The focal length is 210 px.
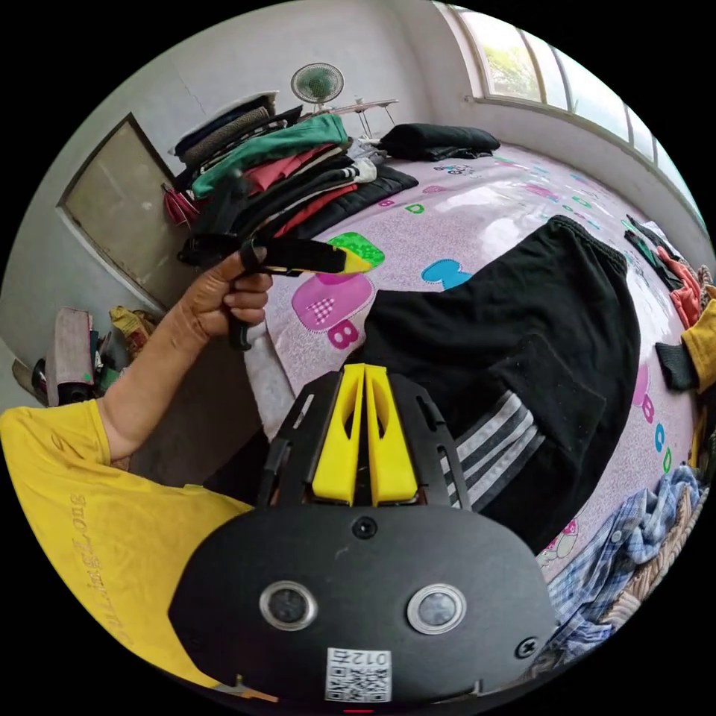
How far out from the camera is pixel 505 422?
16.8 cm

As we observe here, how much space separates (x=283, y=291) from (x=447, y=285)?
0.332 metres

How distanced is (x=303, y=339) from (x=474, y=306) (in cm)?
27.9

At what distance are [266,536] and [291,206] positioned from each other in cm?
70.1

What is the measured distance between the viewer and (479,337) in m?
0.253

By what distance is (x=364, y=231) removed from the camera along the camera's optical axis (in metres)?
0.467

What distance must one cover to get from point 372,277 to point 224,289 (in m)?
0.275

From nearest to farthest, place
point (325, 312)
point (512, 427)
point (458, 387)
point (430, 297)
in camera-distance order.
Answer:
point (512, 427) < point (458, 387) < point (430, 297) < point (325, 312)

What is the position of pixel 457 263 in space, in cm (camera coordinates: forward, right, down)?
(35.3, 19.3, -19.6)

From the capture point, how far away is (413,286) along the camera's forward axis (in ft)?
1.152

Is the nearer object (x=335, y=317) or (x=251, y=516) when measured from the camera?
(x=251, y=516)

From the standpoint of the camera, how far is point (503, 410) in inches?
6.74

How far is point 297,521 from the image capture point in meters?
0.045

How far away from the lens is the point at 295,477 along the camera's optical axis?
0.061 metres

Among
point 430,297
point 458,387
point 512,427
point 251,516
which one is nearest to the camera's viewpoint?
point 251,516

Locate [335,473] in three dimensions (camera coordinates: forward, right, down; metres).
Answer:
(0.064, -0.007, 0.036)

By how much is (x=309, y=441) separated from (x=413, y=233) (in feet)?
1.670

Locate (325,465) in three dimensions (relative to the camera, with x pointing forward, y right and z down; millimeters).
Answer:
(66, -11, 34)

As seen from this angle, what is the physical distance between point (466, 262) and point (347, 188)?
1.611ft

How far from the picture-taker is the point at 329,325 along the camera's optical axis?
0.349m

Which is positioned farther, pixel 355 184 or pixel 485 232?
pixel 355 184

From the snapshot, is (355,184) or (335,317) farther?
(355,184)

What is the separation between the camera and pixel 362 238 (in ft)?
1.489
